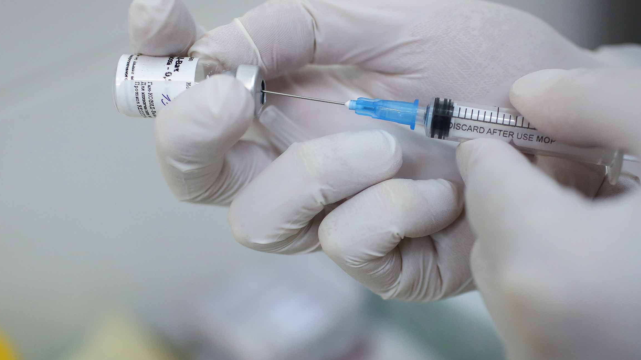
In the real world, the longest dimension of the syringe barrel at (509,131) is about 2.3 in.
The vector from the syringe barrel at (509,131) to the vaccine vial at (172,81) has a length of 3.8 in.
The true length of the vaccine vial at (172,81), not its pixel size, is 1.6 in.
The picture puts the syringe barrel at (509,131) at a depth of 9.1 in.
Width-wise, the syringe barrel at (509,131) comes in at 0.4 in.
